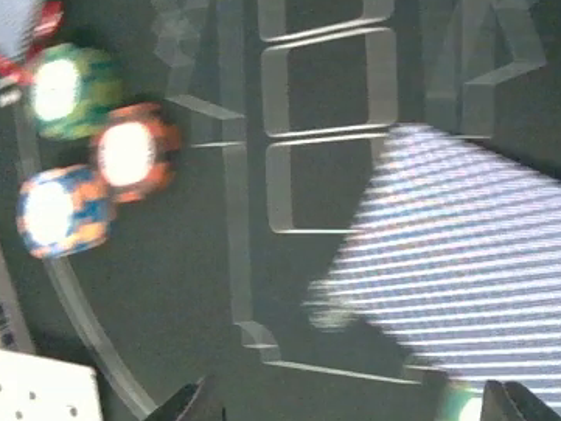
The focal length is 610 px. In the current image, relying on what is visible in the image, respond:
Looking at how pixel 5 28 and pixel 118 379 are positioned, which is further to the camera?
pixel 5 28

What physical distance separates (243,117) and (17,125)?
16.0 cm

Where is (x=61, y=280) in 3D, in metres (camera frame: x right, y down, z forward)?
(-0.110, 0.035, 0.318)

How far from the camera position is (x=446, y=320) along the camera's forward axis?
0.618 ft

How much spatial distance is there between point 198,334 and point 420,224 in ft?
0.373

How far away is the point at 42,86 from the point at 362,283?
18.0 centimetres

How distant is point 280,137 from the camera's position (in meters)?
0.228

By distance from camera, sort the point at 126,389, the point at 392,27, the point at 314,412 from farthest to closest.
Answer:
the point at 126,389 → the point at 314,412 → the point at 392,27

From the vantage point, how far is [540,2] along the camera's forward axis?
0.168 meters

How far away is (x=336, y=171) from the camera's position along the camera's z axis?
213 mm

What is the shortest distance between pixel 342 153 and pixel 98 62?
0.131 metres

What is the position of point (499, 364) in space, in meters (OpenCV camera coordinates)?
(0.065, 0.046, 0.176)

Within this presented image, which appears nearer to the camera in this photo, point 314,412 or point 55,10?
point 314,412

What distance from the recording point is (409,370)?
199 mm

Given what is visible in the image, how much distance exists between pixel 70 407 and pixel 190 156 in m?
0.138

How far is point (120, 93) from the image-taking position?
0.283 m

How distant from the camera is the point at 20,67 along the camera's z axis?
0.315 metres

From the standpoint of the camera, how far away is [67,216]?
0.282 metres

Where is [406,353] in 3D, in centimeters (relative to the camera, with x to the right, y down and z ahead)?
(4.2, 4.7, 20.0)

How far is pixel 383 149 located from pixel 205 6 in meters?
0.101

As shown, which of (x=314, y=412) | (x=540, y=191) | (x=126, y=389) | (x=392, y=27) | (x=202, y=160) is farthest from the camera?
(x=126, y=389)

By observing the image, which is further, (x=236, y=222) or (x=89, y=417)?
(x=89, y=417)

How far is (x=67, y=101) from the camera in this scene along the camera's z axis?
27.8cm
